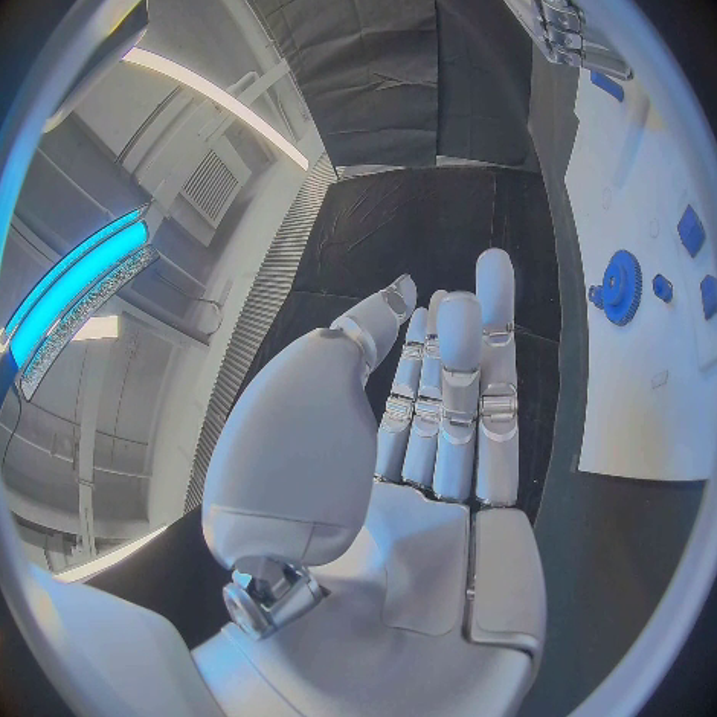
Can you estimate how far pixel x=331, y=301 is from pixel x=461, y=223?
[1] 0.18 m [2] 0.69 m [3] 0.35 m [4] 0.09 m
[2]
How far is pixel x=186, y=339 to pixel x=217, y=199?
[1] 2.18 m [2] 1.14 m [3] 4.16 m [4] 0.60 m
[2]
Can you tell how far pixel x=252, y=279 is from the camera?
[1] 2.30 m [2] 1.40 m [3] 6.22 m [4] 3.79 m
[2]
Given pixel x=331, y=301 and pixel x=217, y=199, return the one farther from the camera.
[1] pixel x=217, y=199 [2] pixel x=331, y=301
[1]
